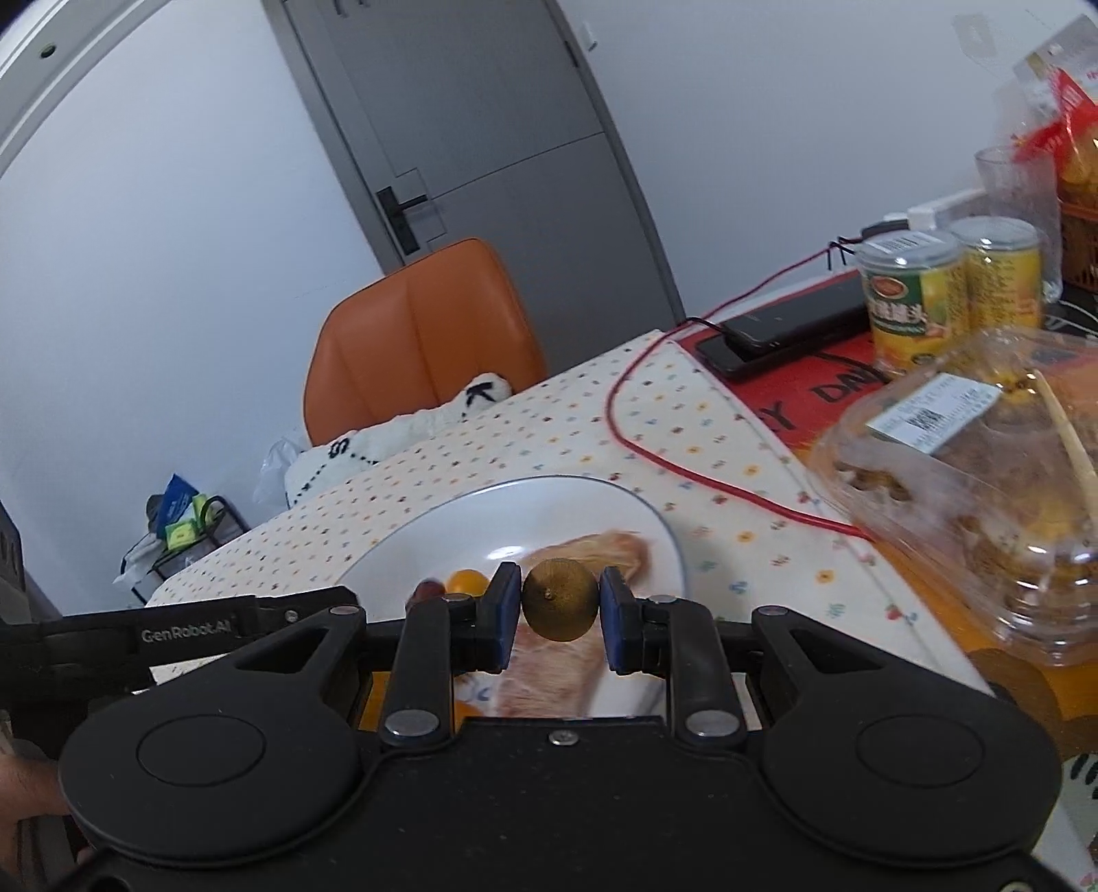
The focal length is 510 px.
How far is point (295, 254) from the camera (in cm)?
141.8
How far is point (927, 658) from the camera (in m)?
0.14
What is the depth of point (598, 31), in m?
1.11
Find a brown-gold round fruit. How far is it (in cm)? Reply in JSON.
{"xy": [559, 607], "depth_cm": 12.4}
